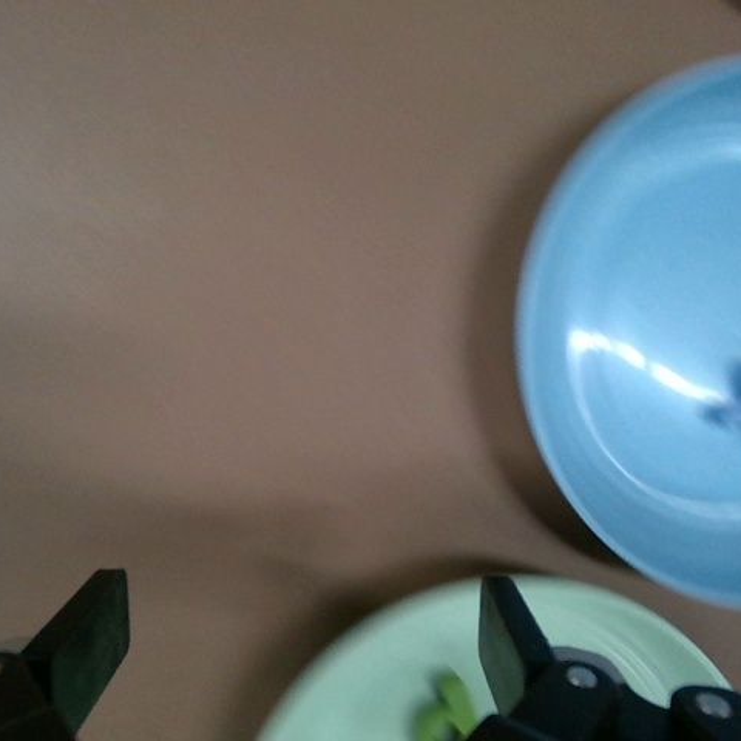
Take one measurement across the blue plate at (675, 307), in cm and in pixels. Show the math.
Real size: about 18.7 cm
Edge pixels: (674, 77), (674, 587)
Size in the image = 587 - 77 = 510 px
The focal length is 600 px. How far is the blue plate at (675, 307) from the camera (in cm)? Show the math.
Depth = focal length * real size / size in the image = 600 * 18.7 / 510 = 22.0 cm
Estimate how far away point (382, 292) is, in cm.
22.5
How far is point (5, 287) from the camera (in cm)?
21.1
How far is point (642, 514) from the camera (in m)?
0.226
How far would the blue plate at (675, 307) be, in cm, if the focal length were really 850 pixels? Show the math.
Depth = focal length * real size / size in the image = 850 * 18.7 / 510 = 31.2 cm
